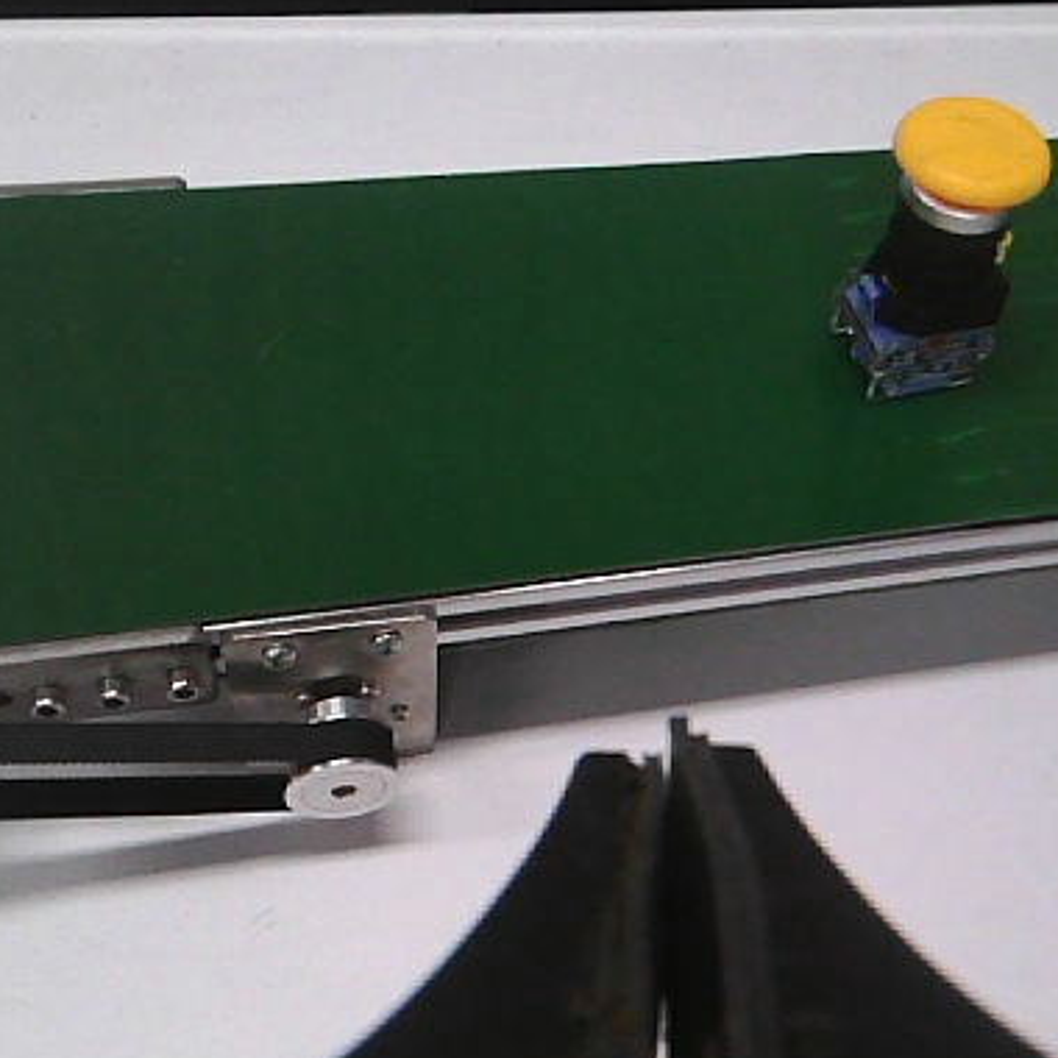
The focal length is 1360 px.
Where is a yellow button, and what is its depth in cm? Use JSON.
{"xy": [970, 148], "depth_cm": 32.5}
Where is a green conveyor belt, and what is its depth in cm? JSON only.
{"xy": [165, 407], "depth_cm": 34.8}
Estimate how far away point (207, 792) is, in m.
0.322
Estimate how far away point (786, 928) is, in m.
0.087
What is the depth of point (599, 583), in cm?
33.2
